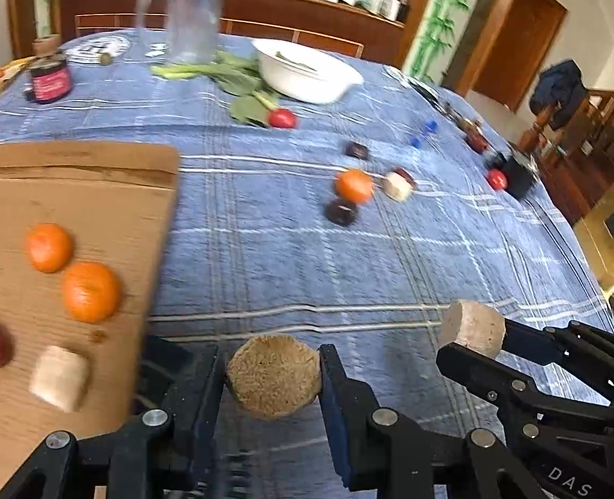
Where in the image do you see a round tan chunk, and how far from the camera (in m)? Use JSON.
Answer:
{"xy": [273, 377], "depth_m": 0.102}

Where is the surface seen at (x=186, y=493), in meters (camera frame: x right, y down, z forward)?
(-0.058, 0.123, 0.125)

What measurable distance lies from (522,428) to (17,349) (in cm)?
26.0

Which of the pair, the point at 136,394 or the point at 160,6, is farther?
the point at 160,6

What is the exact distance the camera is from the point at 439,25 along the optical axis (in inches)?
35.45

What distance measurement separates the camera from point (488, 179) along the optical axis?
1.363ft

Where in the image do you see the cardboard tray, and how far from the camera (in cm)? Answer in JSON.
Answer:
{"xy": [77, 163], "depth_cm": 21.8}

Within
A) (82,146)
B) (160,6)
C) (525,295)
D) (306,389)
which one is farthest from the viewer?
(160,6)

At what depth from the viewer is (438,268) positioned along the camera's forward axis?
0.919ft

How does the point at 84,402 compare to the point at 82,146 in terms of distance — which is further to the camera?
the point at 82,146

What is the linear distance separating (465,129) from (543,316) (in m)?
0.369

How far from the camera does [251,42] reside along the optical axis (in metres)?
0.531

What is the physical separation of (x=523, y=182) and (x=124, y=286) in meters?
0.499

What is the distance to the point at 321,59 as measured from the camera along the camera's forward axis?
1.452 ft

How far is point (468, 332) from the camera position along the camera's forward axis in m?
0.151

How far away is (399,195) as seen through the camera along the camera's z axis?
0.320 m

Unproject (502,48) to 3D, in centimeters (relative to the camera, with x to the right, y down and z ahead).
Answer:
(278.7, -277.7, 338.3)

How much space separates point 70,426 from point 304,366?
136 mm

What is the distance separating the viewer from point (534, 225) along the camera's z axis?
0.399 m
